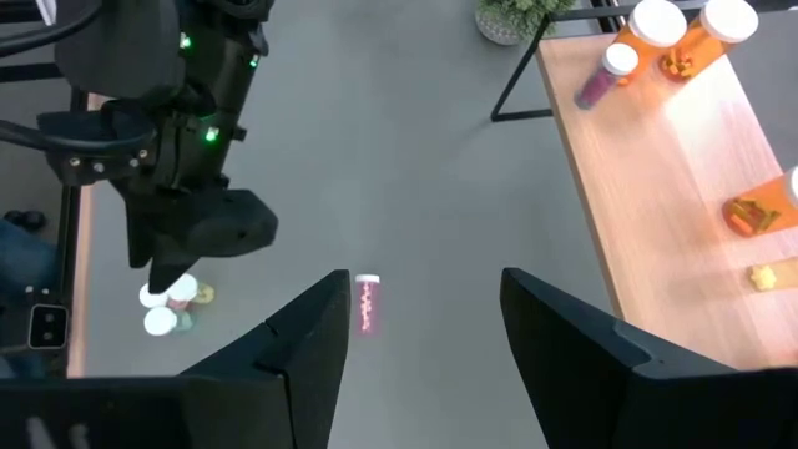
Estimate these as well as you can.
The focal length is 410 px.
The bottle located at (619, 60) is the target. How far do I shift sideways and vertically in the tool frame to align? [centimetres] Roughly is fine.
right 18, up 6

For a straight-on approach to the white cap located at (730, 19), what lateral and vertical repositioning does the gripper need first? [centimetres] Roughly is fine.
right 27, up 10

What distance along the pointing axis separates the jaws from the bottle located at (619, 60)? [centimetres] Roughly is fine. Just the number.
27

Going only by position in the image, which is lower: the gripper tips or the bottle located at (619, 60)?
the gripper tips

